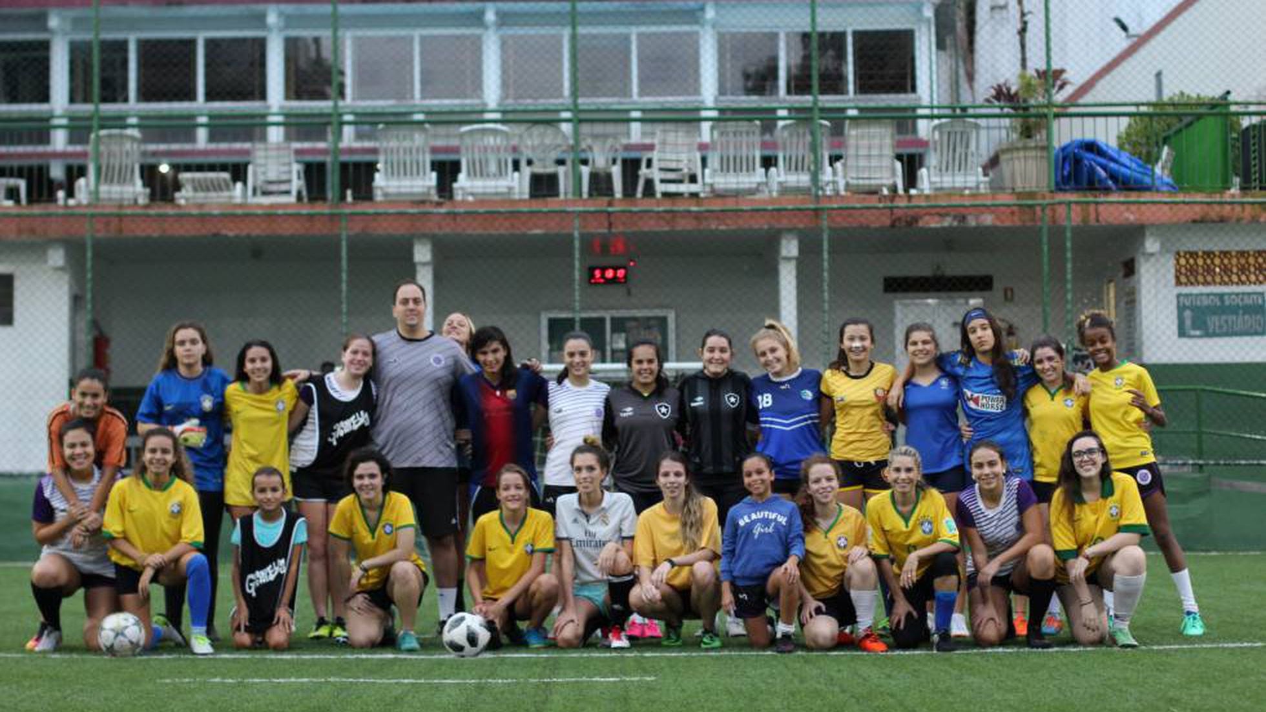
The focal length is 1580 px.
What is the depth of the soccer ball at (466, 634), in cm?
713.7
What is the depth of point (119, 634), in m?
7.266
